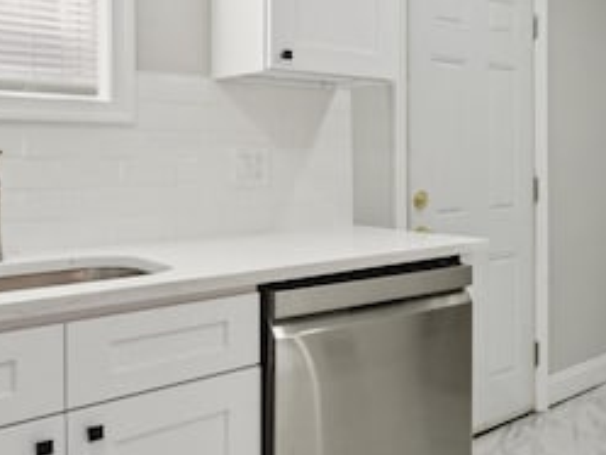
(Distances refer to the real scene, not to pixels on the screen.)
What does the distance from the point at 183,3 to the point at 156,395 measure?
51.0 inches

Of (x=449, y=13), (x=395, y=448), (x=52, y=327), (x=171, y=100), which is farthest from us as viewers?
(x=449, y=13)

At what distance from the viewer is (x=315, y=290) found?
74.6 inches

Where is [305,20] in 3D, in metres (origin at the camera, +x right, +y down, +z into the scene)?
(0.02, -0.64, 2.30)

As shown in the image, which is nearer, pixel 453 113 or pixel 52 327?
pixel 52 327

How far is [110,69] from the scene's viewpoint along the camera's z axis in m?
2.36

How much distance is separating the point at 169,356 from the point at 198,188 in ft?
2.85

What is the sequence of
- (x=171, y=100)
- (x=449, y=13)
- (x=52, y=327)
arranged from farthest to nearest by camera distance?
1. (x=449, y=13)
2. (x=171, y=100)
3. (x=52, y=327)

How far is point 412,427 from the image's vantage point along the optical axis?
2.08 meters

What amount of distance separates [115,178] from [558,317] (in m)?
2.36

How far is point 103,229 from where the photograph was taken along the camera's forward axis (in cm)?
235

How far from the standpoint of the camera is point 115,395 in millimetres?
1693

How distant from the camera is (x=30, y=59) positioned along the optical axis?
2.30 m

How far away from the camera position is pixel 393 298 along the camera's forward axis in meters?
2.02

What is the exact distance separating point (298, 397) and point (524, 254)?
198 centimetres

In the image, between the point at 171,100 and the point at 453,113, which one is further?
the point at 453,113

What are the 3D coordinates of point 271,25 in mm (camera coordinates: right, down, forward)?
(-81, -602, 2237)

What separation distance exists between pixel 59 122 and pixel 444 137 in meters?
1.56

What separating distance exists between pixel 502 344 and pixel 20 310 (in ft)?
7.87

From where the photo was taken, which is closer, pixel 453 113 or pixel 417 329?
pixel 417 329

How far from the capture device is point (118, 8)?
2.36 m

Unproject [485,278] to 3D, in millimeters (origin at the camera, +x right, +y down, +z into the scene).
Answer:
(850, 239, 3368)

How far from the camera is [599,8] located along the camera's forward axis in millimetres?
3794
